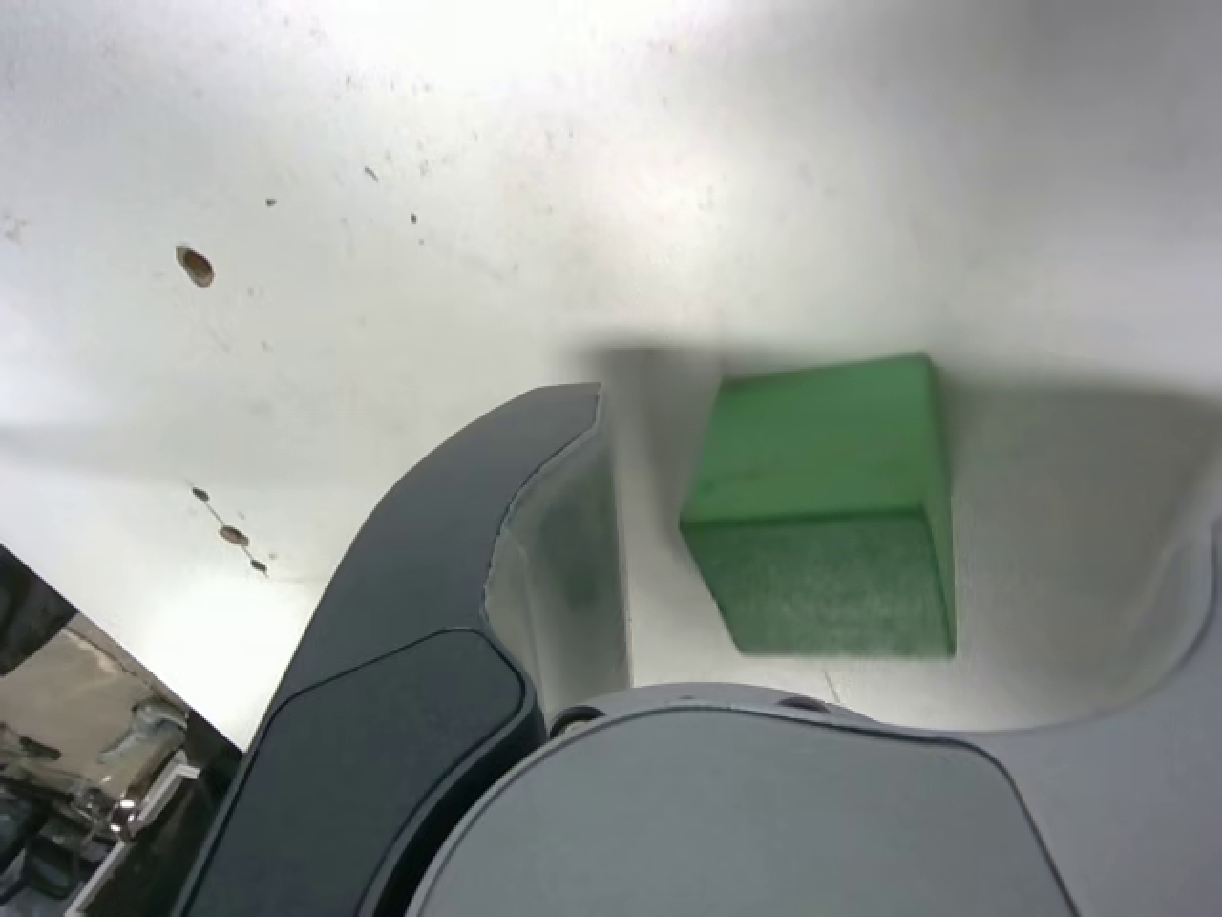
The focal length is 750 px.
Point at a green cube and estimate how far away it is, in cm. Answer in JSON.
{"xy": [816, 511], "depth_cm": 11.7}
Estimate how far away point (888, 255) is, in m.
0.125
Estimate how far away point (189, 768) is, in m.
1.623
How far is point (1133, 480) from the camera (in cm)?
14.0
